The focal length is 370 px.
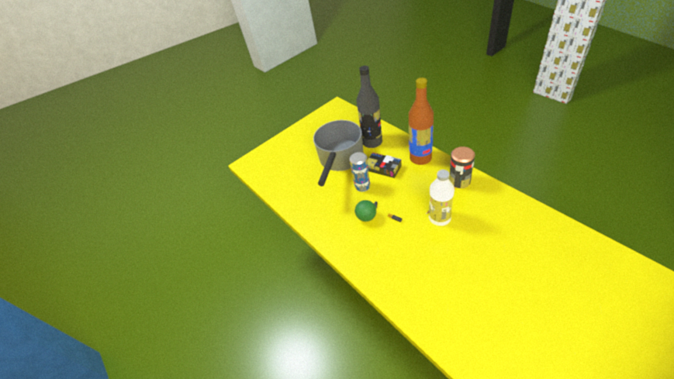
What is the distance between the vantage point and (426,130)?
1.139m

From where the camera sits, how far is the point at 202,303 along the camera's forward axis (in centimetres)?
171.0

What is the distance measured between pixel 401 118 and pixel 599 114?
1135 millimetres

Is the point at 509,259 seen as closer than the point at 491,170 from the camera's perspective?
Yes

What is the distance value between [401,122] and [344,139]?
108.5 cm

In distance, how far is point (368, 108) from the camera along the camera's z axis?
47.86 inches

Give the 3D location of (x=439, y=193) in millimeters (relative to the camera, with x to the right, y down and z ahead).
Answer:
(272, 10, 976)

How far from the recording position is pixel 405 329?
2.902 ft

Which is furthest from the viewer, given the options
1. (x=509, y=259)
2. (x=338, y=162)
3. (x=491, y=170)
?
(x=491, y=170)

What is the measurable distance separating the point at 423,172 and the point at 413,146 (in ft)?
0.314

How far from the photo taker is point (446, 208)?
1014 millimetres

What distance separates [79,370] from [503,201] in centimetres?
166.2

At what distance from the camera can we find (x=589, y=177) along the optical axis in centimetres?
184.2

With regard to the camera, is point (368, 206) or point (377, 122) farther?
point (377, 122)

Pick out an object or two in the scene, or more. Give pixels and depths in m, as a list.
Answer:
- ball (365,210): 1.074 m
- pot (335,141): 1.394 m
- bottle (441,199): 0.985 m
- can (461,167): 1.077 m

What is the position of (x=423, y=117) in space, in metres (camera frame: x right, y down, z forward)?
(0.262, -0.218, 1.105)

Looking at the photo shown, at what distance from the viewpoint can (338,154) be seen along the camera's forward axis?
1228mm

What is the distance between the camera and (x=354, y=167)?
112.2 centimetres
